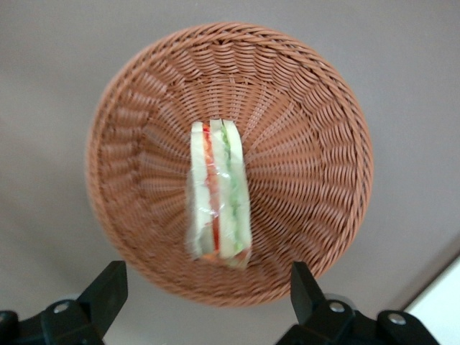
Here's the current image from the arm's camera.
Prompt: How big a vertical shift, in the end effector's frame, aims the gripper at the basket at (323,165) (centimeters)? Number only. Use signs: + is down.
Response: -3.9

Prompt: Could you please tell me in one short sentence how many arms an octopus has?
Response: An octopus has eight arms.

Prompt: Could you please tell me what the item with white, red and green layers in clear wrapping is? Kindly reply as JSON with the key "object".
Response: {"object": "sandwich"}

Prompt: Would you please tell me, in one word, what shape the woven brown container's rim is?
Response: Round

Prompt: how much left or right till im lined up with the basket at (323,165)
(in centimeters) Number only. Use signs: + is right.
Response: 11.6

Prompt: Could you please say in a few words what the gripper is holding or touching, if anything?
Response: Nothing; the gripper is empty.

